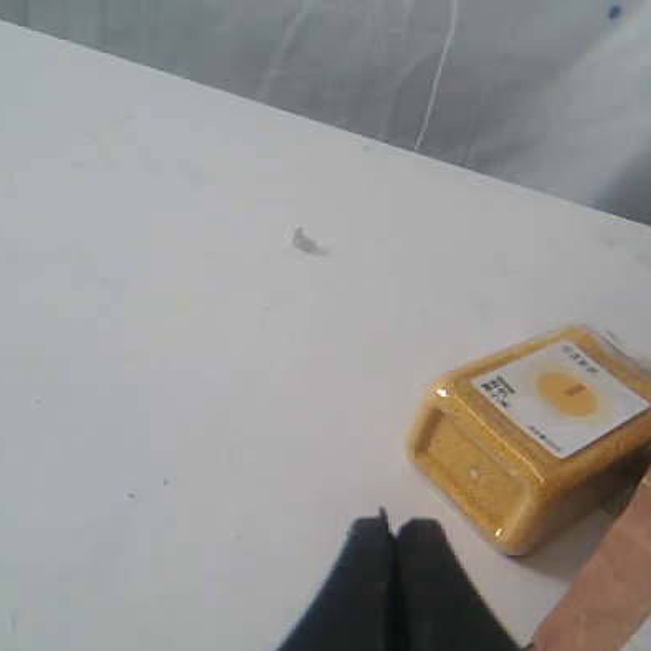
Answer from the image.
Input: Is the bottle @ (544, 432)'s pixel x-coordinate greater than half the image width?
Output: Yes
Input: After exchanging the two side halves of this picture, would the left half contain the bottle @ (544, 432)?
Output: Yes
